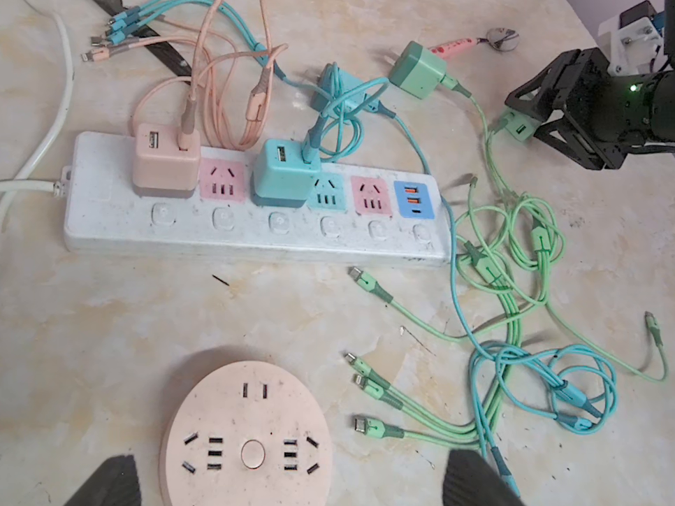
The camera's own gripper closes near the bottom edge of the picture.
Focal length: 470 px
To get my fingers lined up with the white power strip at (249, 240), which way and how far do I move sideways? Give it in cm. Number only. Positive means right.
-2.7
Ignoring left-right and up-down, how far ahead of the fingers along the gripper's pointing direction is the peach plug at (161, 163)? Give it in cm. Number only.
21.2
how far forward must the claw go to be level with the teal plug at (279, 171)
Give it in cm. Number only.
23.3
how far forward must the claw go to be level with the white power strip at (249, 240)
Give it in cm. Number only.
23.0
am I lined up on the teal plug at (279, 171) to within 5 centimeters
yep
